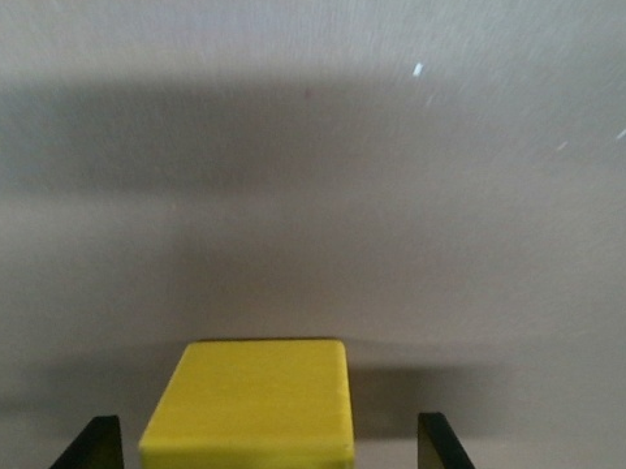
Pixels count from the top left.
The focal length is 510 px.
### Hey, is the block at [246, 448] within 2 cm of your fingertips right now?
No.

